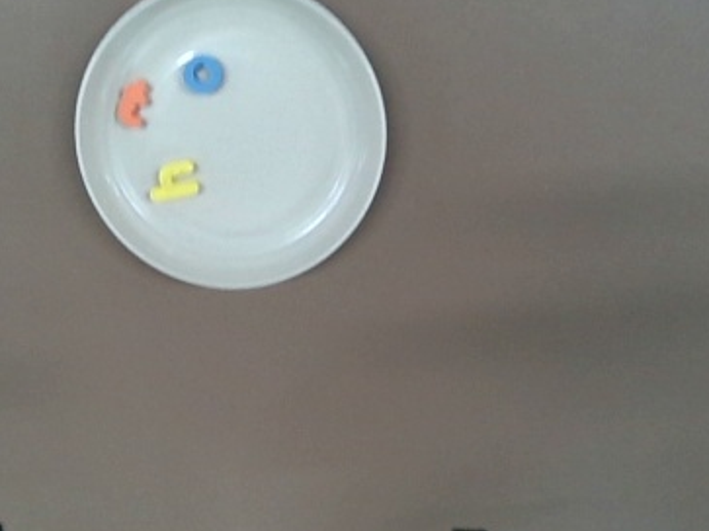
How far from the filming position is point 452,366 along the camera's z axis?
565 millimetres

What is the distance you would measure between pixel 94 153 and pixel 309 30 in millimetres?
159

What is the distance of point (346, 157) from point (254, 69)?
0.08 m

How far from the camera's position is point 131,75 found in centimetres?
47.6

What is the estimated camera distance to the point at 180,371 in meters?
0.55

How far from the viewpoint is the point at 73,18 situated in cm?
46.9

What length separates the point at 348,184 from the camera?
50.4 cm

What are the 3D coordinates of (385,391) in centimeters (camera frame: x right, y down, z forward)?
(2.2, 9.4, 56.6)

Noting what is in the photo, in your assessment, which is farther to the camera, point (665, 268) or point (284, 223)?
point (665, 268)

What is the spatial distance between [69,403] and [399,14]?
0.36m

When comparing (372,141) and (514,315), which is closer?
(372,141)

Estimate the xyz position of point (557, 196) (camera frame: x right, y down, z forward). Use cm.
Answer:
(13.8, -4.8, 53.5)

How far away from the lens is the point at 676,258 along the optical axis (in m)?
0.56

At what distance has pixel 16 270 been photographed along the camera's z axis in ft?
1.68

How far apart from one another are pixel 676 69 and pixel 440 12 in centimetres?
16.2

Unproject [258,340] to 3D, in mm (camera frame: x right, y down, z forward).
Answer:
(-70, 55, 545)

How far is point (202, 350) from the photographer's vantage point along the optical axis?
0.54 meters

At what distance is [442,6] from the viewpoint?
19.32 inches

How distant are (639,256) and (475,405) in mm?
158

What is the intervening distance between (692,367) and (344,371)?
10.16 inches

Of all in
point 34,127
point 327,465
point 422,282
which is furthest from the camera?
point 327,465

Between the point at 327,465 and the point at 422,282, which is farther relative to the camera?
the point at 327,465

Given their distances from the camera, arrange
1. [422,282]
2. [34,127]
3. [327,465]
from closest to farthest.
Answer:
[34,127]
[422,282]
[327,465]
